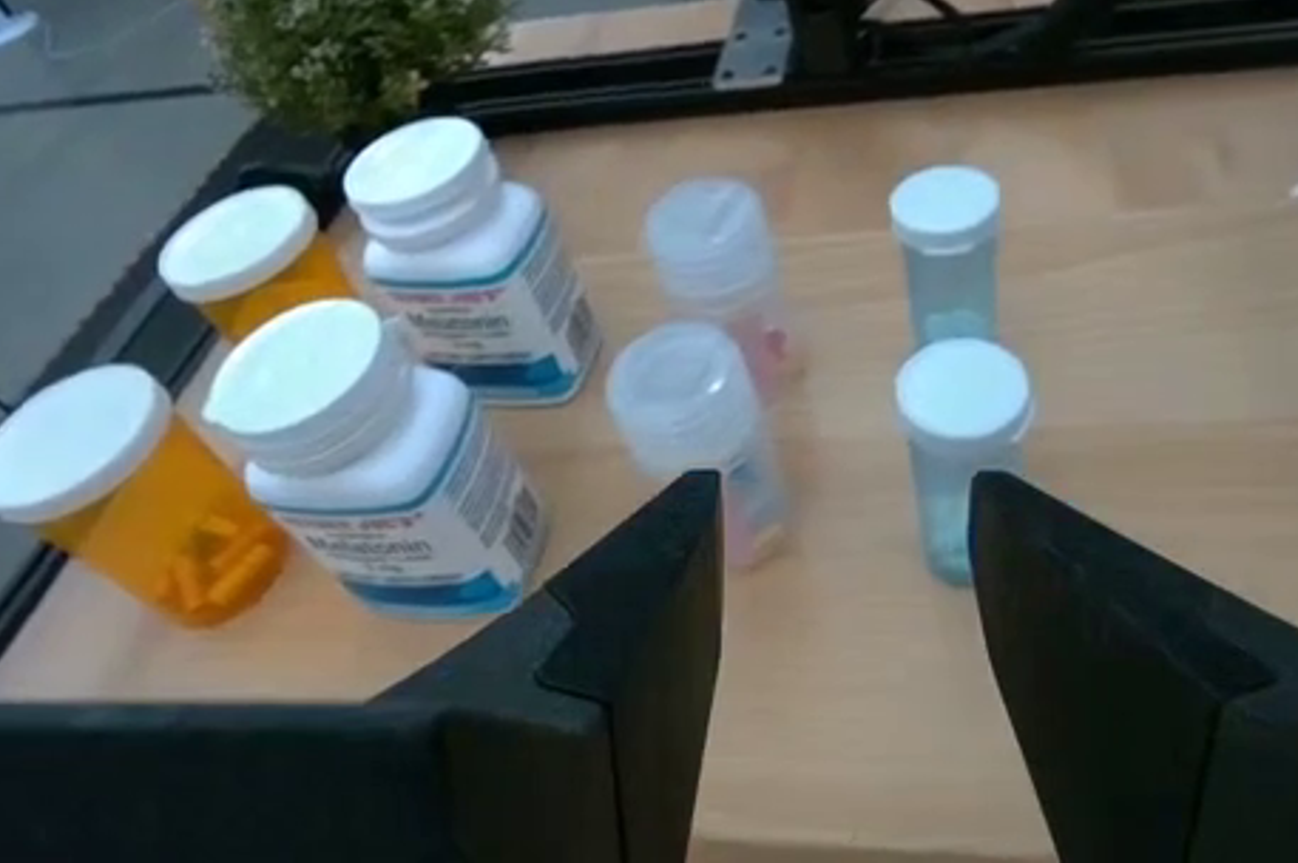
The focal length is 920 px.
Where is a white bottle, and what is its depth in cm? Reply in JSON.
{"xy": [470, 265], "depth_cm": 24.5}
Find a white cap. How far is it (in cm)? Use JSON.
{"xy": [72, 447], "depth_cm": 21.5}
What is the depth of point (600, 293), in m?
0.317
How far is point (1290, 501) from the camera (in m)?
0.214
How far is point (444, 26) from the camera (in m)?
0.540
